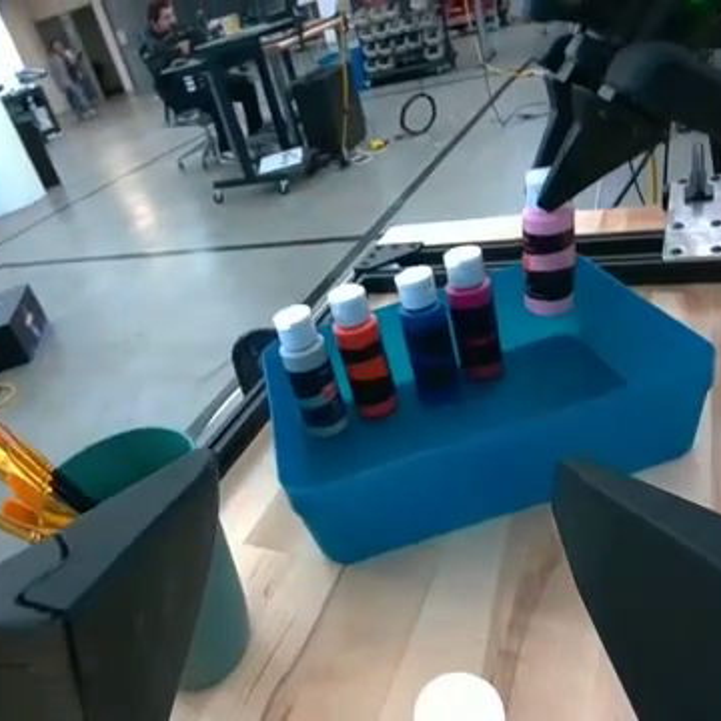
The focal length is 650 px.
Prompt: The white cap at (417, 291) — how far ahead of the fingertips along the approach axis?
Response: 13.6 in

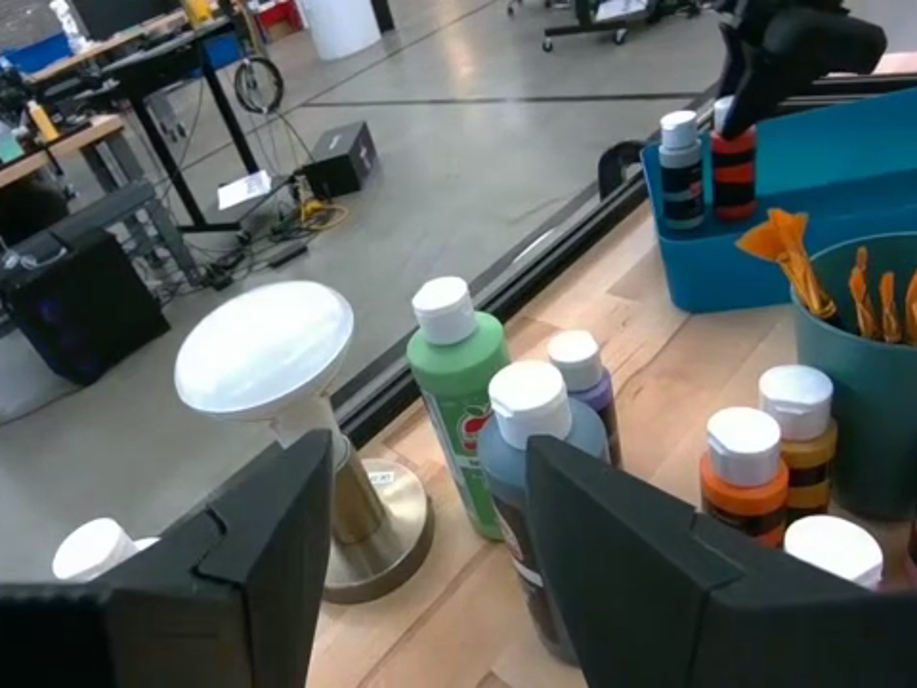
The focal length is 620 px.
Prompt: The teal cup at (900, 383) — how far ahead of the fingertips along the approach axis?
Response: 5.1 in

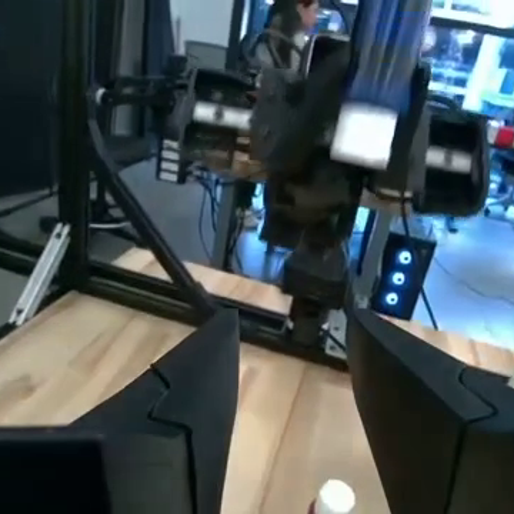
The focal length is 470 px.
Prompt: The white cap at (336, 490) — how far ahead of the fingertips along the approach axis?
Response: 6.4 in

